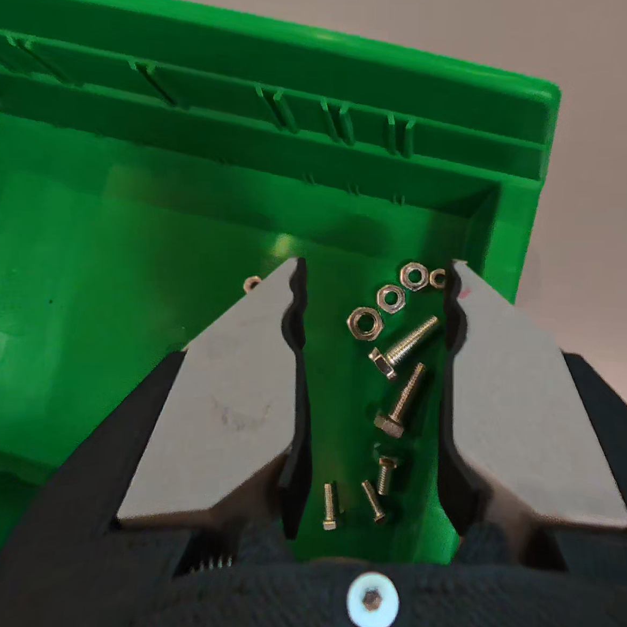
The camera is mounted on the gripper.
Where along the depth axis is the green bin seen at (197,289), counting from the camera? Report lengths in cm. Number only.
23.3
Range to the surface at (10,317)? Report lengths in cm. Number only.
25.5
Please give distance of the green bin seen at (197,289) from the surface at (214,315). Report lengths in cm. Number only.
1.6
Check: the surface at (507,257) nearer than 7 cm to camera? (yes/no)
no
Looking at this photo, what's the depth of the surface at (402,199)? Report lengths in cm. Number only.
20.3
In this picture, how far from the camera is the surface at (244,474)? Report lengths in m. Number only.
0.071
